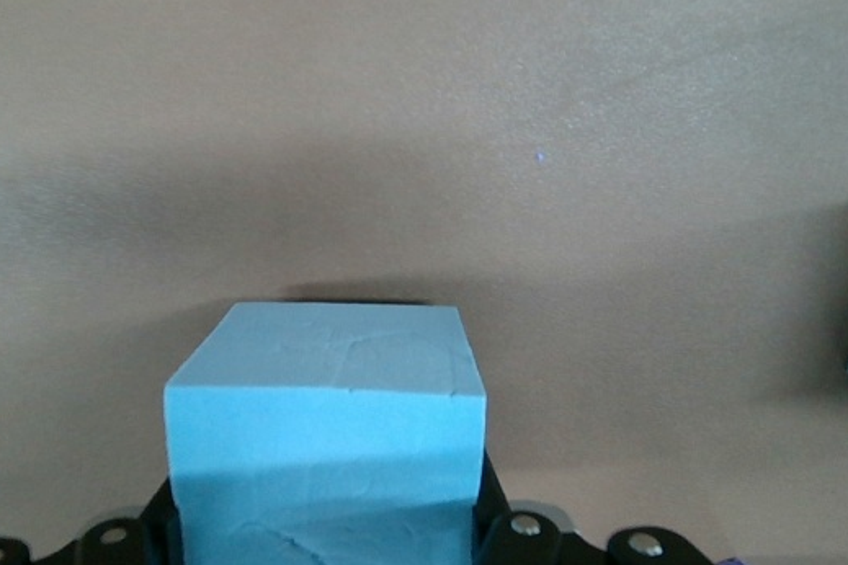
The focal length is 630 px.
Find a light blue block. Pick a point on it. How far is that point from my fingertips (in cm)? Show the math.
Where the fingertips would meet: at (336, 464), depth ~ 16.4 cm
Light blue block: at (325, 423), depth ~ 12.1 cm
Ahead = object depth - fingertip depth = 12.1 - 16.4 = -4.3 cm
Right of the fingertips ~ 0.1 cm
Down from the fingertips ~ -2.4 cm
Distance = sqrt(ahead**2 + right**2 + down**2) = sqrt((-4.3)**2 + 0.1**2 + (-2.4)**2) = 4.9 cm
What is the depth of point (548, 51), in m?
0.18
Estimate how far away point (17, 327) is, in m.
0.19
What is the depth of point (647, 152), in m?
0.18
